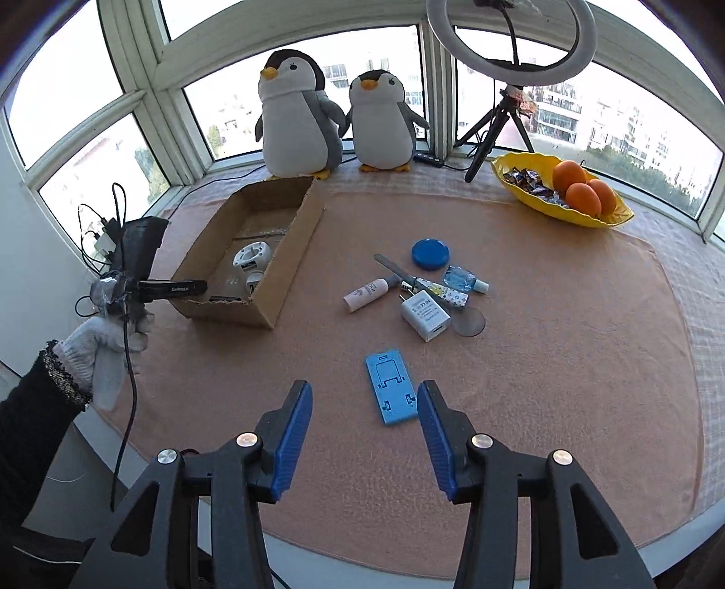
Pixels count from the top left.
**A tally swapped the sizes of the two items. Which item, the blue lid or the cardboard box @ column 280, row 213, did it record as the large one?**
The blue lid

**Would it be a mistake to say the cardboard box @ column 280, row 213 is bigger than the blue lid?**
No

